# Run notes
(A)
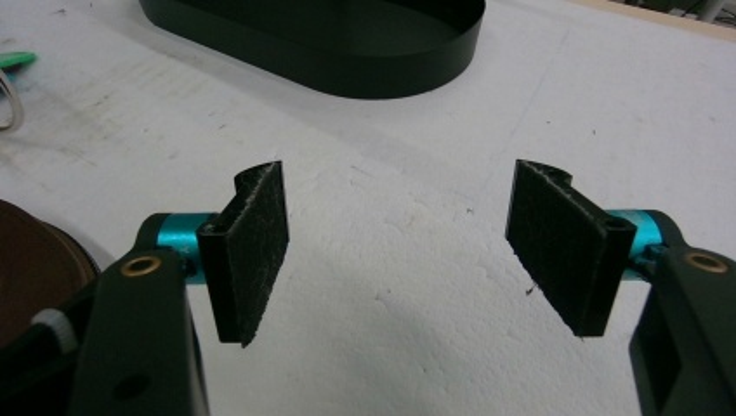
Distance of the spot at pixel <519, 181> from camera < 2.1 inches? No.
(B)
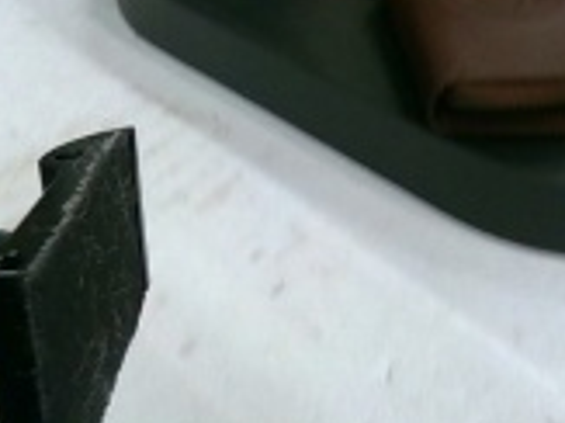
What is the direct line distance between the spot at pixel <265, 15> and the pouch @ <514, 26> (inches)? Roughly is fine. 4 inches.
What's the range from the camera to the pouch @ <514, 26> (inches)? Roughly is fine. 10 inches.
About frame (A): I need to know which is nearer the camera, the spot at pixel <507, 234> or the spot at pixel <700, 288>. The spot at pixel <700, 288>.
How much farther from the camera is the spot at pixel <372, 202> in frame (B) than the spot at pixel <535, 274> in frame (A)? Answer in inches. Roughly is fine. 6 inches.
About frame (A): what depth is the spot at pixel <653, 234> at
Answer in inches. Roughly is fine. 3 inches.
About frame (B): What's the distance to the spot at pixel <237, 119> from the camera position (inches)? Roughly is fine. 11 inches.
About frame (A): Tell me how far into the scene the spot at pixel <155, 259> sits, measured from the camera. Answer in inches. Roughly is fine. 3 inches.
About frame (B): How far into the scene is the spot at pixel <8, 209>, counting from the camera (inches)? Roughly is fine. 10 inches.
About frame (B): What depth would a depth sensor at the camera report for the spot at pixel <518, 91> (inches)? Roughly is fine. 10 inches.
